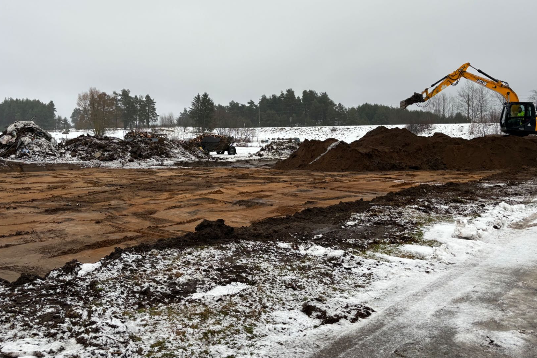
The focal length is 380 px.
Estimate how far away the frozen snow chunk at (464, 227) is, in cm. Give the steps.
Opposite edges: (453, 231), (478, 231)
Actual size ≈ 31.7 cm
Size in pixels = 478 - 453 = 25 px
Depth = focal length * actual size / size in pixels = 380 * 31.7 / 25 = 481.8 cm
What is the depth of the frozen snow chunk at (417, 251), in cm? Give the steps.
Opposite edges: (400, 247), (433, 252)
Actual size ≈ 38.1 cm
Size in pixels = sqrt((433 - 400)^2 + (252 - 247)^2) = 33 px
Depth = focal length * actual size / size in pixels = 380 * 38.1 / 33 = 438.7 cm
